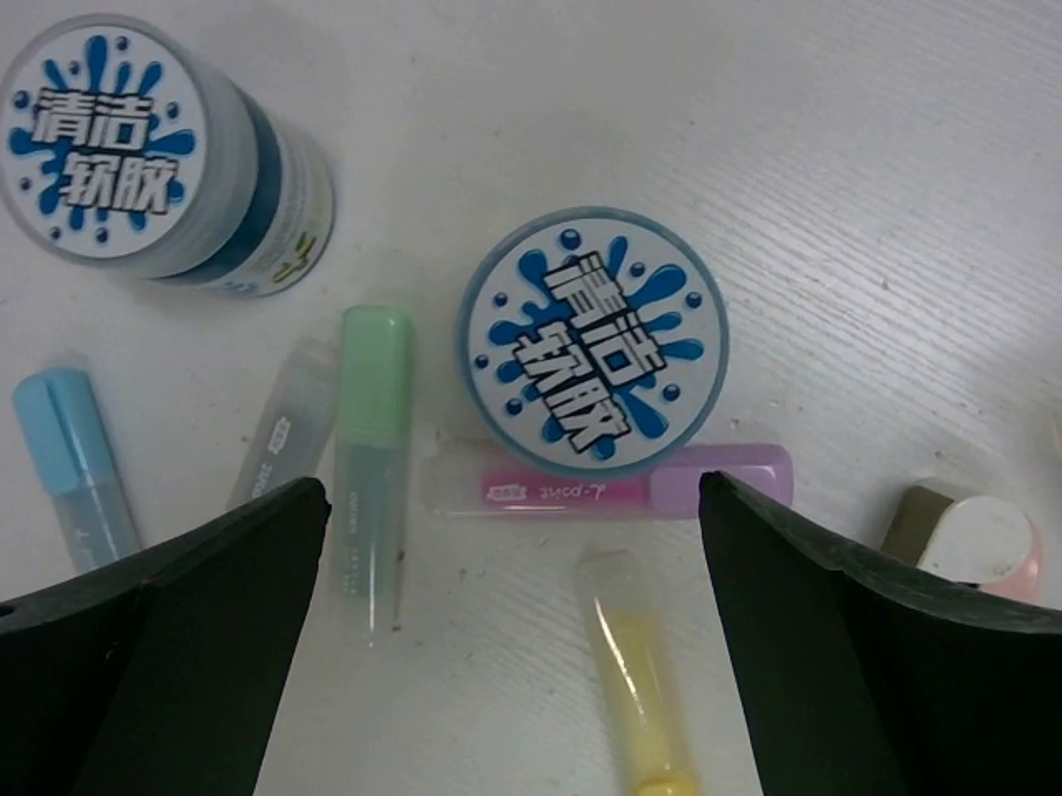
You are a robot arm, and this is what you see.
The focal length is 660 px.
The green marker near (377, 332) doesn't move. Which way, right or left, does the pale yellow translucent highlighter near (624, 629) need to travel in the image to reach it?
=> left
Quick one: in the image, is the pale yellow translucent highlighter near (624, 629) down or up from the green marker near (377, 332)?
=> down
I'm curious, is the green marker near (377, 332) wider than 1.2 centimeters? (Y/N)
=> Y
